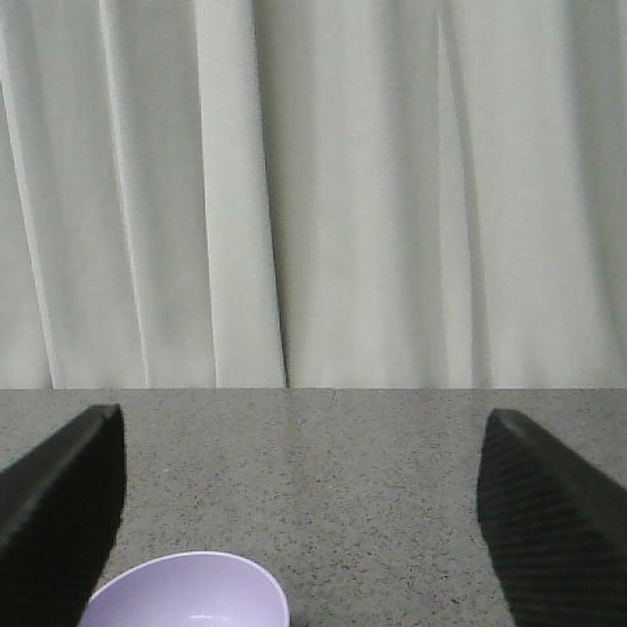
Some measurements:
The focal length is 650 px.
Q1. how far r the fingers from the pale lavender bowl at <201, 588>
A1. It measures 15 in.

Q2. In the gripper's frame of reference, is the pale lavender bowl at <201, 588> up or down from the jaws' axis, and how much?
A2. It's 11 in down in the gripper's frame.

